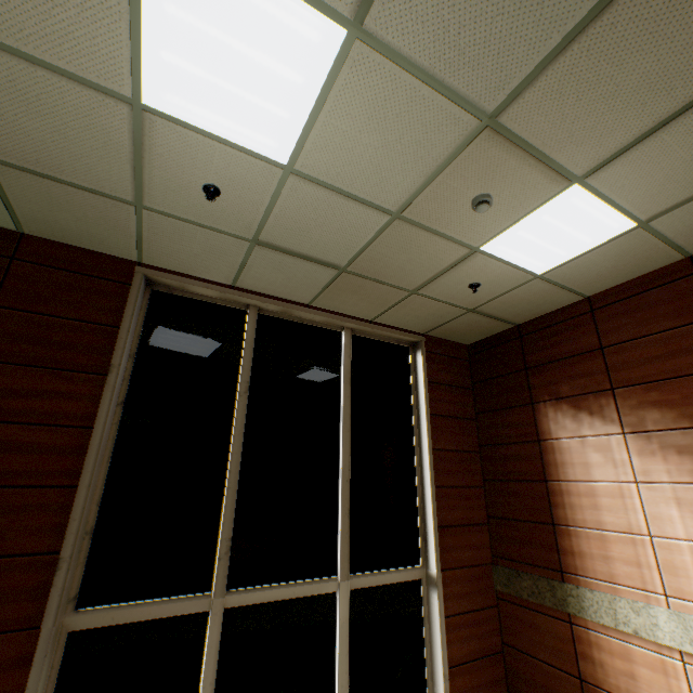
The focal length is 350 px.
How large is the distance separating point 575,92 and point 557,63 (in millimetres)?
252

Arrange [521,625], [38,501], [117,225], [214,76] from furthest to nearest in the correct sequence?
[521,625] > [117,225] > [38,501] > [214,76]

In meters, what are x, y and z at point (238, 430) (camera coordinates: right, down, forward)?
(-1.21, 0.95, 3.91)

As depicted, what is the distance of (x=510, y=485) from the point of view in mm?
4871

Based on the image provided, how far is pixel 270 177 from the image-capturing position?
8.84 feet

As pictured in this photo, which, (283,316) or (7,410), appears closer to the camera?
(7,410)

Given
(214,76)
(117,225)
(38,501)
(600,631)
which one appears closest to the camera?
(214,76)

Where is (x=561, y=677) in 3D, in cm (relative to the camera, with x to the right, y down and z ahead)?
(243, 374, 392)

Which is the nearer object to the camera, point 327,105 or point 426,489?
point 327,105

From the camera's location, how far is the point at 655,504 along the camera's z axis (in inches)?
137

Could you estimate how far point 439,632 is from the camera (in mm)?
4199

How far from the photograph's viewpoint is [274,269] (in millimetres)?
3896

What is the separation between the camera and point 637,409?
3.75m

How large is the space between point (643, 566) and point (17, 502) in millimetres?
5748

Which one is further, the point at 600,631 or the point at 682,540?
the point at 600,631

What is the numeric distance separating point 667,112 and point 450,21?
5.11 ft

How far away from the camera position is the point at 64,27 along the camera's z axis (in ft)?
5.94

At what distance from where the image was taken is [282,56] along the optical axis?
1922mm

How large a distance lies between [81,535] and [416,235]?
4.02 meters

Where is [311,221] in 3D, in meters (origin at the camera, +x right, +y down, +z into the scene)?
(-0.32, -1.14, 3.16)

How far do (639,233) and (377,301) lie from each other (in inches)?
108

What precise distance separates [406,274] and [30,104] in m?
3.29

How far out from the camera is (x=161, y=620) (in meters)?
3.14
